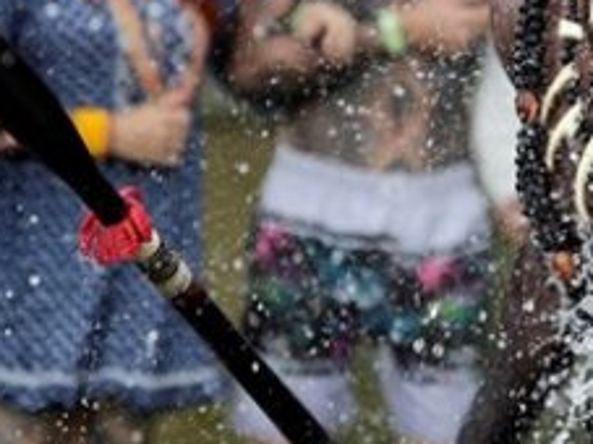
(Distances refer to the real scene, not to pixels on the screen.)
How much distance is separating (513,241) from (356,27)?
683 mm

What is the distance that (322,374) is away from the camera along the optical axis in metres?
11.7

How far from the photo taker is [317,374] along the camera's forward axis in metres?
11.7

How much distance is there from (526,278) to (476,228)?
427cm

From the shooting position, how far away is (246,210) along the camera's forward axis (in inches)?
667

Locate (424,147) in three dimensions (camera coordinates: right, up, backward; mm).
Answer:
(260, 151, -11637)

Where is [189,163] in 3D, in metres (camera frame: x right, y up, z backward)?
(-0.22, 0.12, -11.53)

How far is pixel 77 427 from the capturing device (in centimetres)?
1141

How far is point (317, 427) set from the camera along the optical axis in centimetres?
757

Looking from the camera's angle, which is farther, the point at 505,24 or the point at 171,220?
the point at 171,220

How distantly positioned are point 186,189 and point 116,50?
0.42m

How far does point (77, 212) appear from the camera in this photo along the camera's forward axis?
11.4 metres

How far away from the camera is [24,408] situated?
11.3 metres

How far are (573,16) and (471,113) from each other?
15.5 feet

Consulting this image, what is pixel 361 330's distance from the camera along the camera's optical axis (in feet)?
38.2

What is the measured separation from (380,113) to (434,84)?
0.43ft

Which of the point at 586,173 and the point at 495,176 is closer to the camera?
the point at 586,173

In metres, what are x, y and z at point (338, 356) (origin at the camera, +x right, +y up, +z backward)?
(0.09, -0.27, -11.71)

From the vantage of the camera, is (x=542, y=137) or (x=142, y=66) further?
(x=142, y=66)

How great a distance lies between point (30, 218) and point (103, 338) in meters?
0.28

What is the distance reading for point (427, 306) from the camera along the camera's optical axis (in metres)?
11.6
